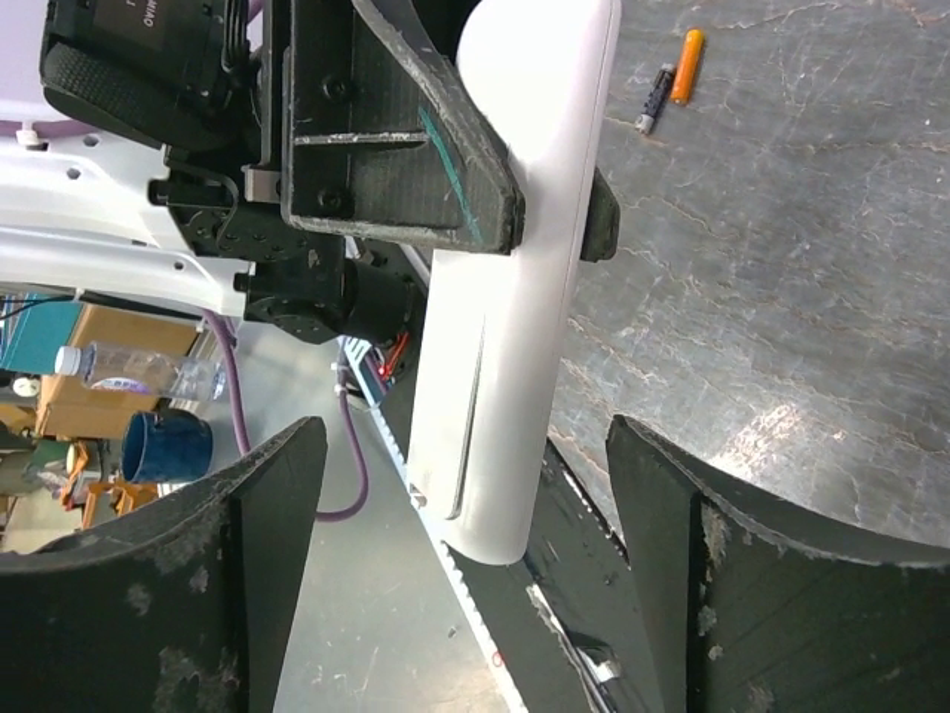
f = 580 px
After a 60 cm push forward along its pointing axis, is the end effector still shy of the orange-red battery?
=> no
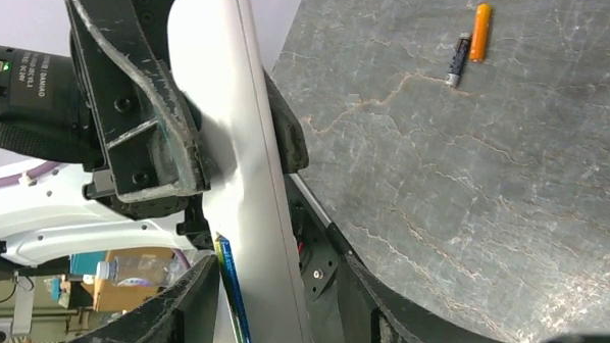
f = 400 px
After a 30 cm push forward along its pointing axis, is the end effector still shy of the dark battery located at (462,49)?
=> no
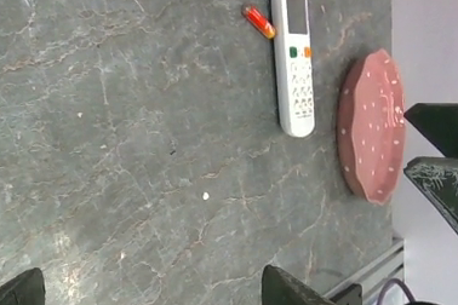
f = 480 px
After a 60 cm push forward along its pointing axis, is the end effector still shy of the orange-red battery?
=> no
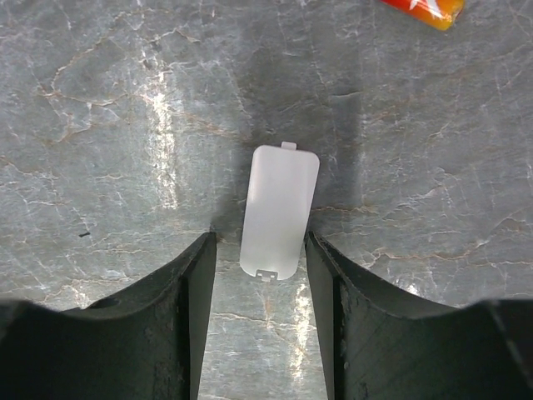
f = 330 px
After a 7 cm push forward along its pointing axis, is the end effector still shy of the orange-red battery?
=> no
